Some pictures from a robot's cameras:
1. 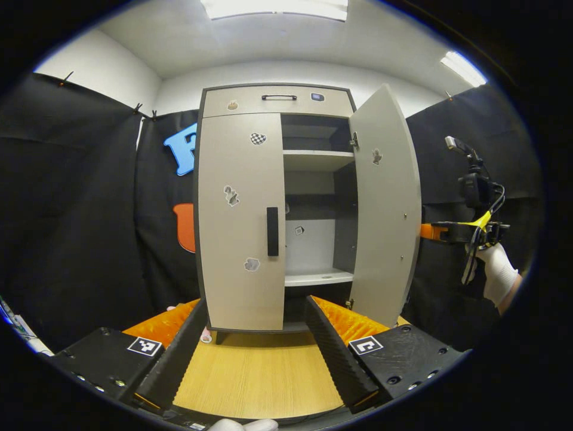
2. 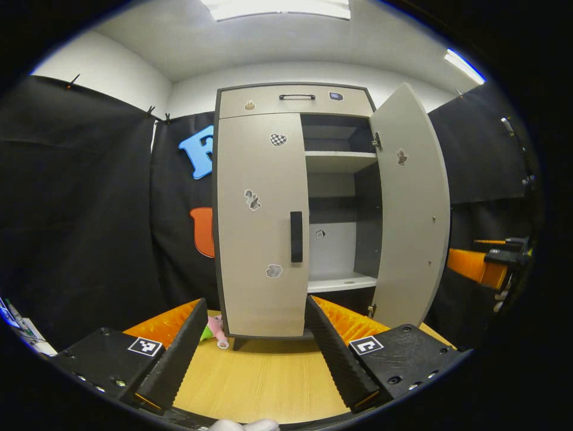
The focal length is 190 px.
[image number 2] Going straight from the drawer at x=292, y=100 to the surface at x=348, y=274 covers 758 mm.
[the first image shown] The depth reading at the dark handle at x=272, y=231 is 513 mm.
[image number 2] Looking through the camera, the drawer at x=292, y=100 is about 506 mm away.
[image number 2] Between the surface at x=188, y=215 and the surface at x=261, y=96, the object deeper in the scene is the surface at x=188, y=215.
